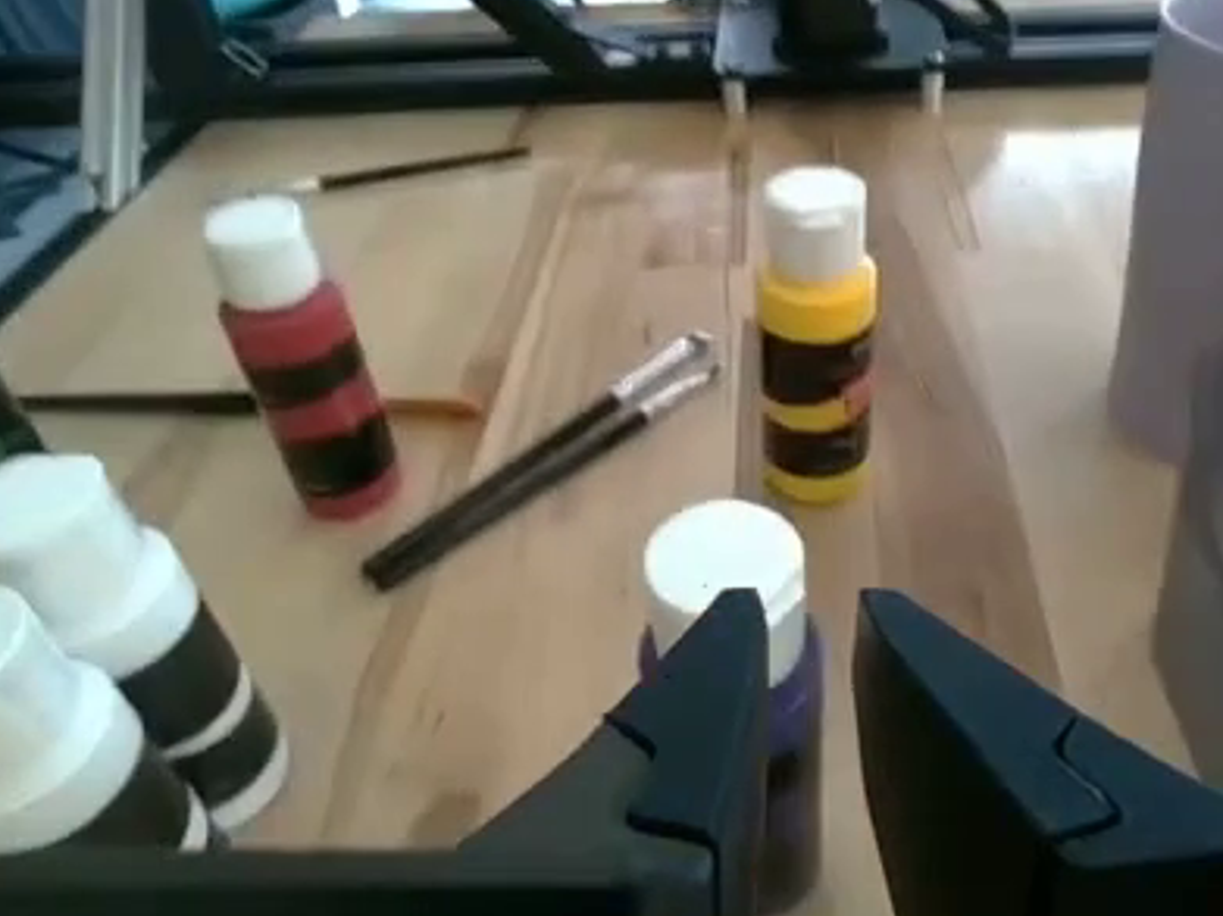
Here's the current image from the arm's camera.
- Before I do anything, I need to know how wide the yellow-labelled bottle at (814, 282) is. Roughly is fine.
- 3 cm or so.
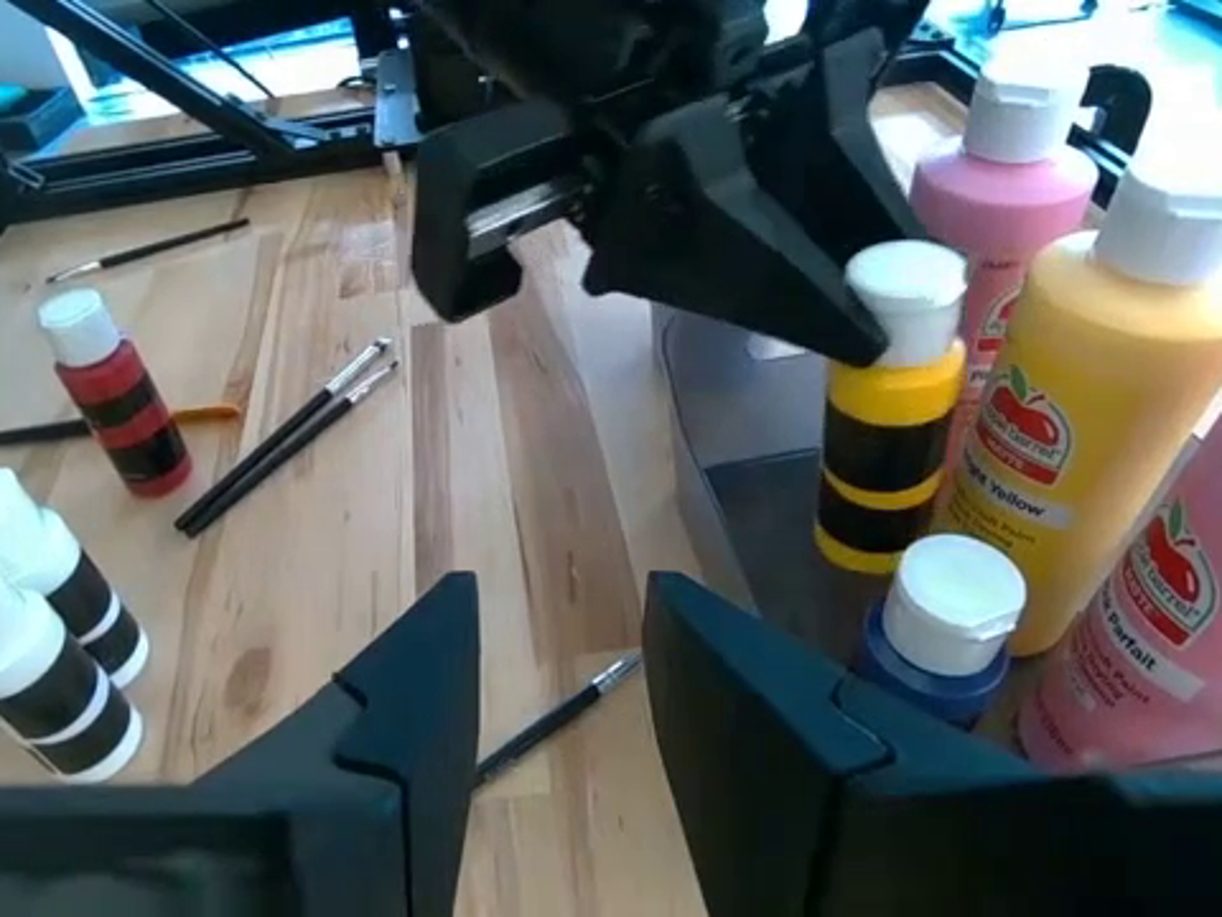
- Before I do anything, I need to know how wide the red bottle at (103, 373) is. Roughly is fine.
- 3 cm or so.
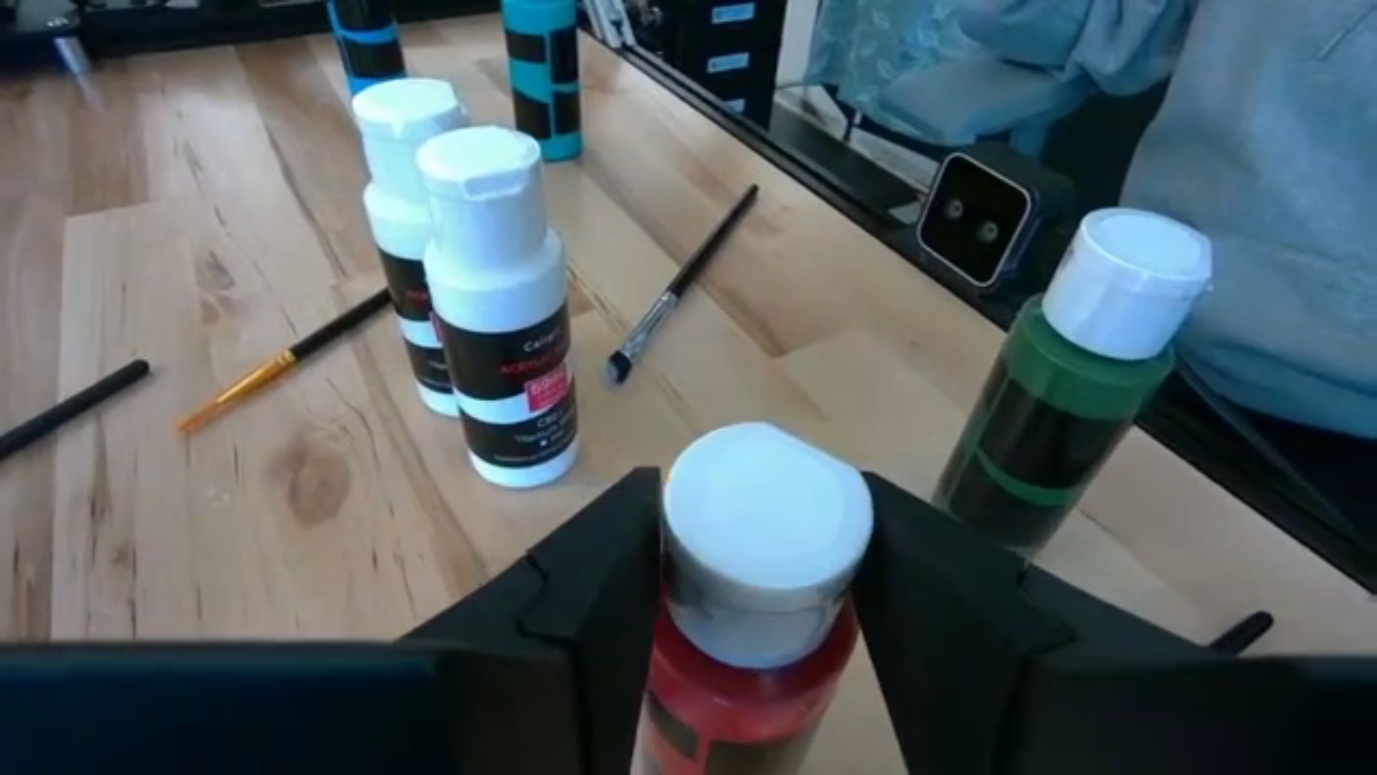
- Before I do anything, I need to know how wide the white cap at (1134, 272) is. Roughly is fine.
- 3 cm or so.
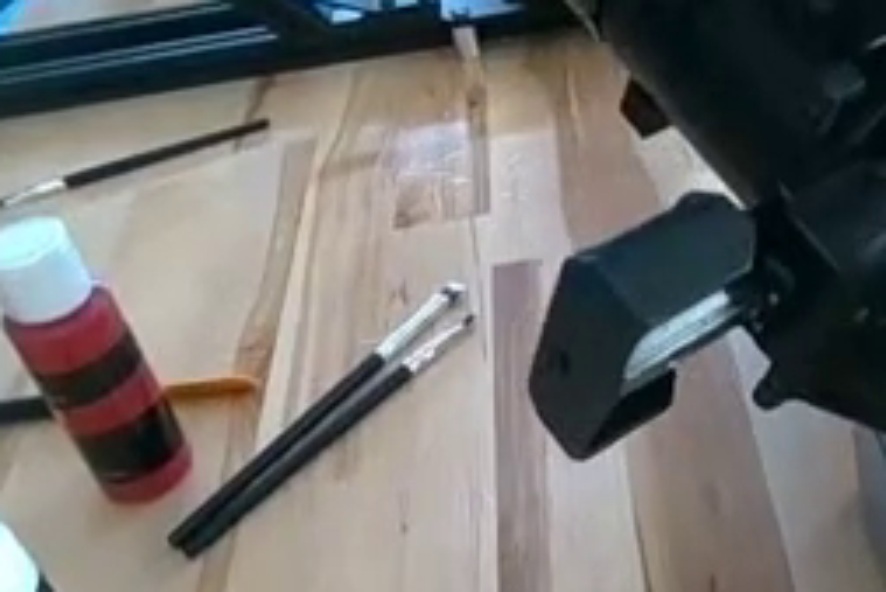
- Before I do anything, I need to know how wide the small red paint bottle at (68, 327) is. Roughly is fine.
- 3 cm or so.
